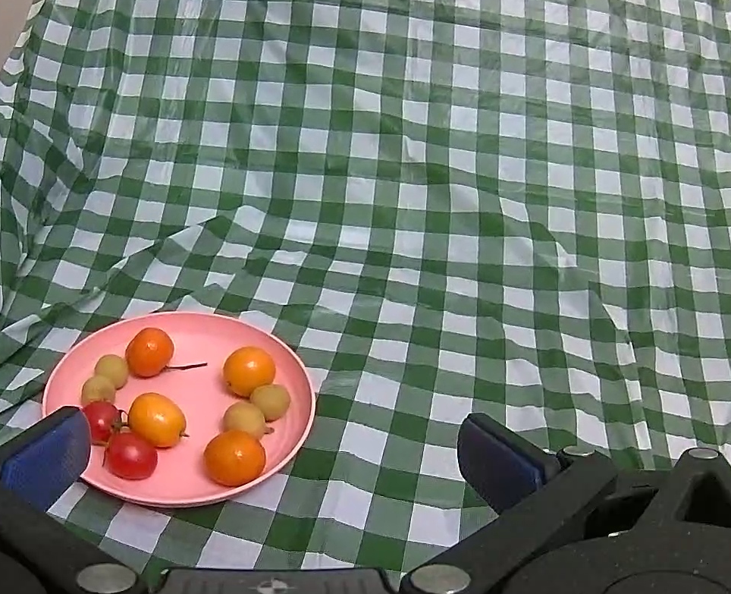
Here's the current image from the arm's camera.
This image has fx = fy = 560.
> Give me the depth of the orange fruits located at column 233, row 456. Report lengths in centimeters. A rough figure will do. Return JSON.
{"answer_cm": 35}
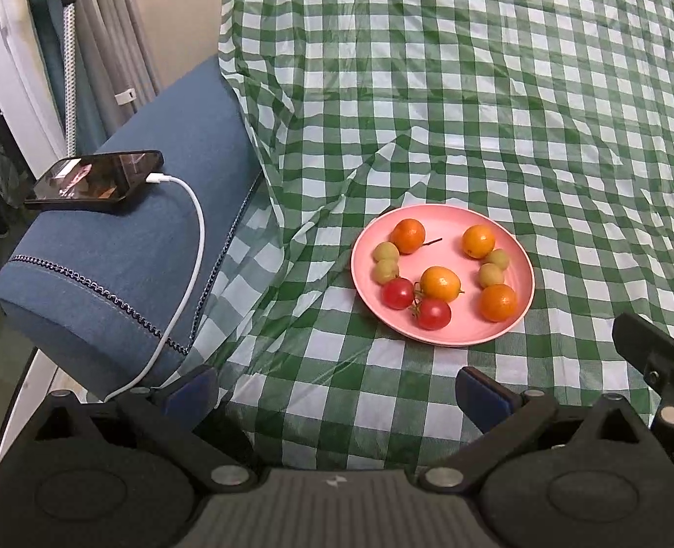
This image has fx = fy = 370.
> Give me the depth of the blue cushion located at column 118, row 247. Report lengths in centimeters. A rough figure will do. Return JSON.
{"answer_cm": 26}
